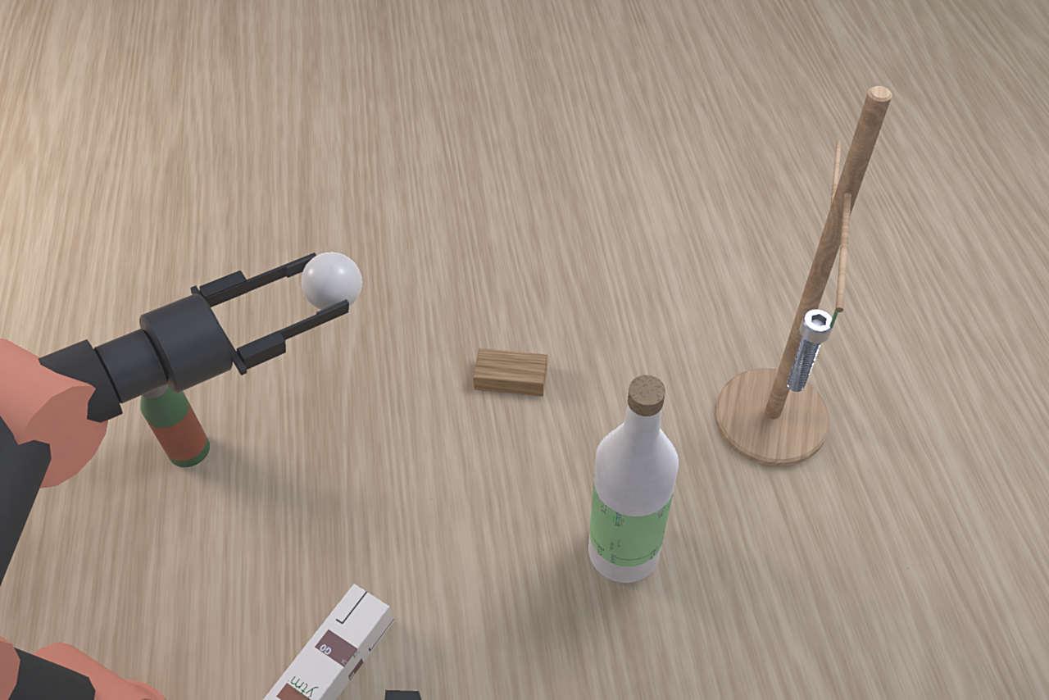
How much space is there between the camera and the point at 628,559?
3.256 feet

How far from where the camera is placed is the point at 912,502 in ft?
3.568

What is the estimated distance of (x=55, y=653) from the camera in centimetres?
85.7

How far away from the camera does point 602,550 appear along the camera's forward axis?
100.1 cm

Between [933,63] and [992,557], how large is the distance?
82.8 centimetres

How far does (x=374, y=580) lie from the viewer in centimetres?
104.5

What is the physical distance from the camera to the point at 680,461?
1124 millimetres

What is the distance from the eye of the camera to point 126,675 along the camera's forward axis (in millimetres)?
990

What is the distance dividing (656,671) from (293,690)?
13.75 inches

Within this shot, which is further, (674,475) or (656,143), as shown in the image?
(656,143)

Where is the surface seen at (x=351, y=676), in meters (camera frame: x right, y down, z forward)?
(-0.170, 0.321, 0.981)

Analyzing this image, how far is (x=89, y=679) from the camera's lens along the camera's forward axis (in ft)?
2.760

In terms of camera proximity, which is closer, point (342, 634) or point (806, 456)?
point (342, 634)

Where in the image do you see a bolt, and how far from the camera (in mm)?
[809,347], 831 mm

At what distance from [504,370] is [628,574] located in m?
0.285

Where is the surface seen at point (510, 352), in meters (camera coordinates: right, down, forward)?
(-0.016, 0.002, 1.184)

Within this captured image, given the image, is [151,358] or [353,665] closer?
[151,358]

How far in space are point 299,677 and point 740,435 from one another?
0.535 metres
